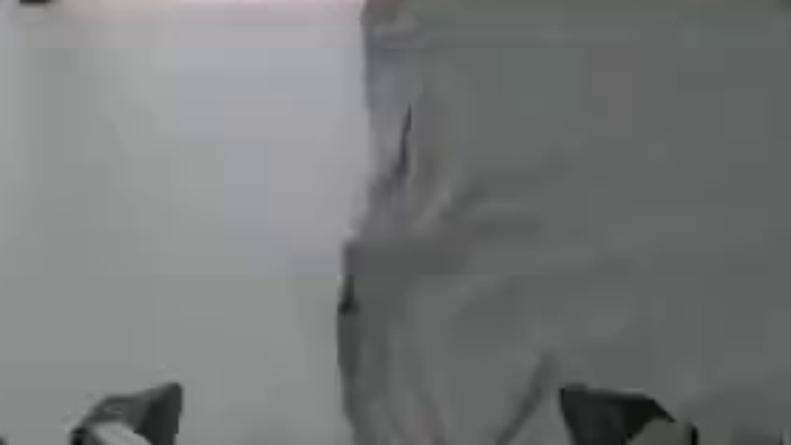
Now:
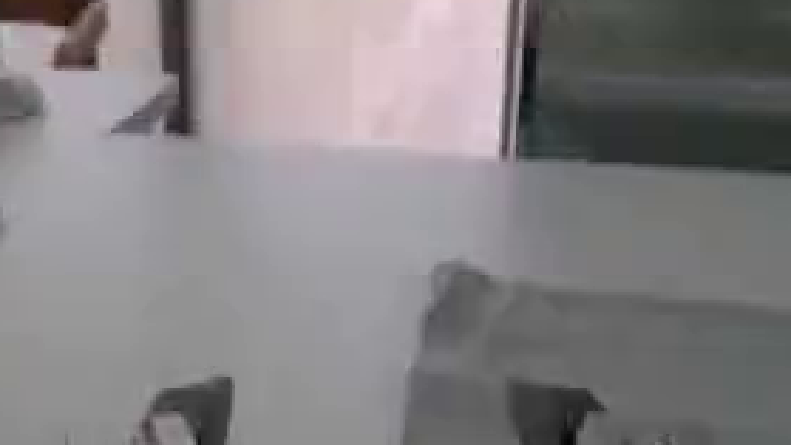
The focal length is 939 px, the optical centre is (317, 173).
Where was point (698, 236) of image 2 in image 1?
[620, 59]
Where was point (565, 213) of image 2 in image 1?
[471, 48]
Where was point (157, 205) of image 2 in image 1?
out of view
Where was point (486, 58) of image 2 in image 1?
out of view
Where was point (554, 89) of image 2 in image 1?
out of view
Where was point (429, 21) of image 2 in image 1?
out of view
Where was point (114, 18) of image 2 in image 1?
out of view
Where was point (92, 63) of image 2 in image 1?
out of view
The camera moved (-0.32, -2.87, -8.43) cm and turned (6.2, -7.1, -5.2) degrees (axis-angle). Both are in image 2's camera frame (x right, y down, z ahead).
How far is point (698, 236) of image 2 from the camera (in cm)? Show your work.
In image 1: (620, 59)
Lens distortion: small
With the camera's turn undone = (620, 59) rotated by (-6.2, 7.1, 5.2) degrees = (757, 193)
Shift in x = 757 - 698 = 59 px
Pixels from centre = 757 - 317 = 440 px
Depth = (focal length · move right - pixels from centre · move ahead) / shift = (939 · (-0.32) - 440 · (-8.43)) / 59 = (-300.48 - (-3709.2)) / 59 = 3408.72 / 59 = 57.8 cm
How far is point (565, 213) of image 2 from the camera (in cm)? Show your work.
In image 1: (471, 48)
Lens distortion: small
With the camera's turn undone = (471, 48) rotated by (-6.2, 7.1, 5.2) degrees = (598, 168)
Shift in y = 168 - 213 = -45 px
Pixels from centre = 168 - 173 = -5 px
Depth = (focal length · move down - pixels from centre · move ahead) / shift = (939 · (-2.87) - (-5) · (-8.43)) / (-45) = (-2694.93 - 42.15) / (-45) = -2737.08 / (-45) = 60.8 cm
